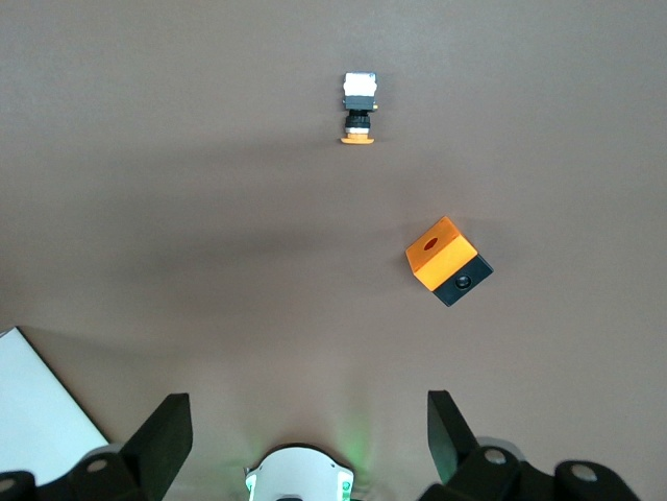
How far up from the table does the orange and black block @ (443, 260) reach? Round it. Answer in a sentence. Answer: It's 8 cm tall.
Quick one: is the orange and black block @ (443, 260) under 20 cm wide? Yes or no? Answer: Yes
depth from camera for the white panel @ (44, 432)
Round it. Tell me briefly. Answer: Approximately 58 cm.
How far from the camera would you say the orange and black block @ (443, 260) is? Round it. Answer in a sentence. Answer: I'd estimate 47 cm.
